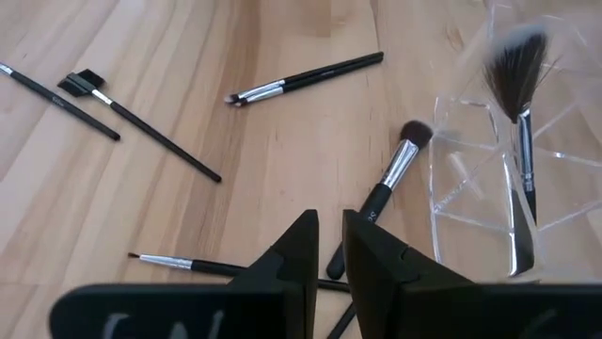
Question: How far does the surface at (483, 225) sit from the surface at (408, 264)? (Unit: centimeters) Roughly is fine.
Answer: Around 17 centimeters, point to point.

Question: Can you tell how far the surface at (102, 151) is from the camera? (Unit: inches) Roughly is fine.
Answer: Roughly 8 inches.

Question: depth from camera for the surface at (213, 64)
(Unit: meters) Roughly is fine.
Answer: Approximately 0.26 meters.

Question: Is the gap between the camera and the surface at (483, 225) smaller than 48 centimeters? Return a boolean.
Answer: True

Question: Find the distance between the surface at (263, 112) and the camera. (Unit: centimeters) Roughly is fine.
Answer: About 24 centimeters from the camera.

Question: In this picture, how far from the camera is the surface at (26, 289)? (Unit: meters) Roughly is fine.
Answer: 0.16 meters or so.

